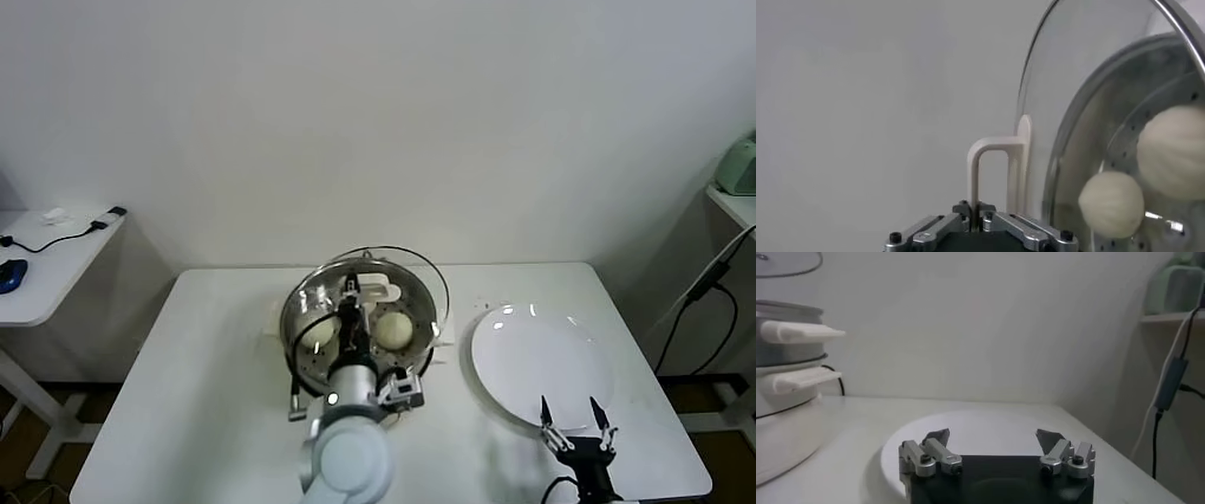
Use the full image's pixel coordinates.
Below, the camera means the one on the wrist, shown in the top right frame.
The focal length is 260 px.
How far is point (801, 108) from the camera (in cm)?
58.1
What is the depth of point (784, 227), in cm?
61.0
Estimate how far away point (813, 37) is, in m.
0.562
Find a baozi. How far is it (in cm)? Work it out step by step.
Position in the image: (1111, 204)
Opposite edges: (1098, 233), (1127, 175)
Size in the image = sqrt((1127 - 1098)**2 + (233 - 175)**2) = 65 px
True size ~ 7.4 cm
Distance = focal length * true size / size in the image = 260 * 7.4 / 65 = 29.6 cm
